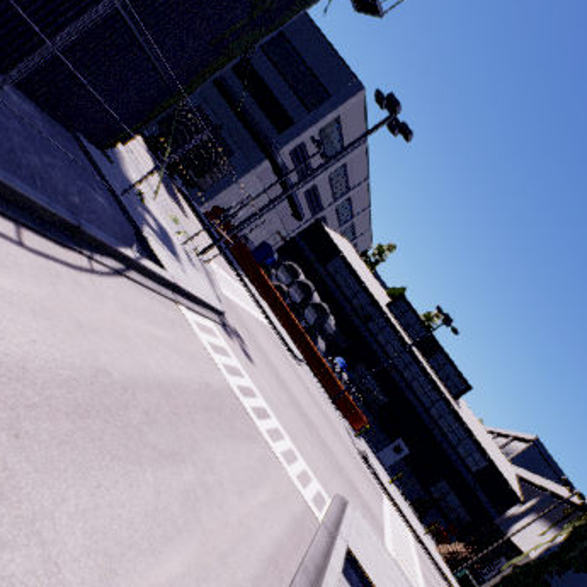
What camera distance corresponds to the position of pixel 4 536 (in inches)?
149

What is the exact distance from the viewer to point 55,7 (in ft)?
40.6

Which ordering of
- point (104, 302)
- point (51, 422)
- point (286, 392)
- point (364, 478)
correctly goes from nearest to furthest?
point (51, 422) < point (104, 302) < point (286, 392) < point (364, 478)

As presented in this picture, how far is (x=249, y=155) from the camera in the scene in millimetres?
42339

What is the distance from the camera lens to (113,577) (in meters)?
4.50

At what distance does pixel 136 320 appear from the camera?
33.0ft

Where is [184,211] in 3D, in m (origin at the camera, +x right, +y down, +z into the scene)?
(-6.18, -4.46, 32.01)

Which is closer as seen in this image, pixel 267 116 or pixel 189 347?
pixel 189 347

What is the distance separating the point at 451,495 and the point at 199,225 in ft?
97.9

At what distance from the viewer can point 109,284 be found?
10035 millimetres

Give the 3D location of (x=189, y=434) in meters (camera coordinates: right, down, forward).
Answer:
(-1.65, 2.29, 8.53)

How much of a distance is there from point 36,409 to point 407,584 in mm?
14718

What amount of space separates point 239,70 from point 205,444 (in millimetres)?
40054

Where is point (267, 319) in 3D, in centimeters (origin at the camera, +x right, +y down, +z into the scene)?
(-161, 180, 3493)

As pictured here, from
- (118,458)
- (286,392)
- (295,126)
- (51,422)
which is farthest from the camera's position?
(295,126)

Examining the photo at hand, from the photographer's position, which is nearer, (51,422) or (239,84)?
(51,422)

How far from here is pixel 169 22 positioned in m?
14.3

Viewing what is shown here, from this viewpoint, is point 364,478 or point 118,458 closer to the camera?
point 118,458

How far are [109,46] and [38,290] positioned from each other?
8873 millimetres

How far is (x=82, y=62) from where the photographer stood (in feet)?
45.0

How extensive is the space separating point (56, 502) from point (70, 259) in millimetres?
5313

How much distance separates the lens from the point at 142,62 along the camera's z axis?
587 inches

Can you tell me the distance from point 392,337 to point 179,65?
34.9m
